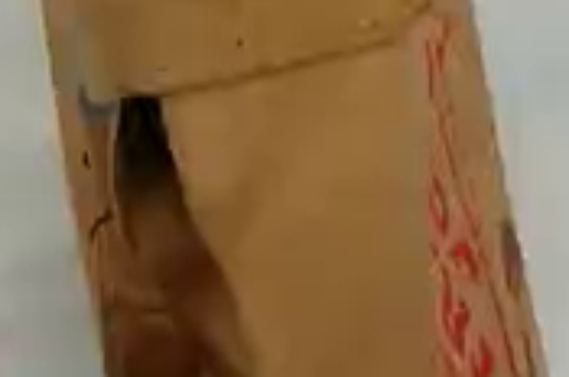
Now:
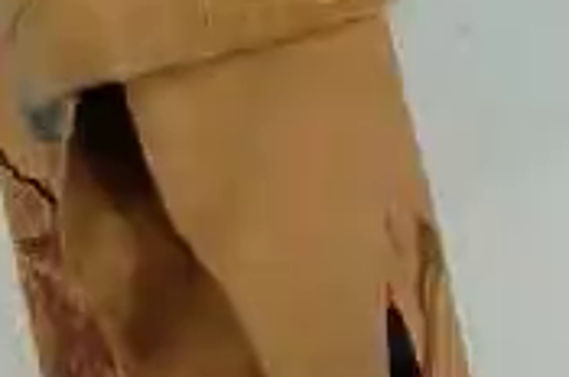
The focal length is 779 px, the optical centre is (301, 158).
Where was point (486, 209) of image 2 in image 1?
out of view
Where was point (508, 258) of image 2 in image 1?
out of view
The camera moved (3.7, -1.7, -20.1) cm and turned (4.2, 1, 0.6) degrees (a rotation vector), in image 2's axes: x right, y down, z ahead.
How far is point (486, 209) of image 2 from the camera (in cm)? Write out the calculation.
In image 1: out of view, so can't triangulate
Estimated depth ≈ 59.9 cm
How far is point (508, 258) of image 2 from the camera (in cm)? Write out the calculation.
In image 1: out of view, so can't triangulate
Estimated depth ≈ 60.1 cm
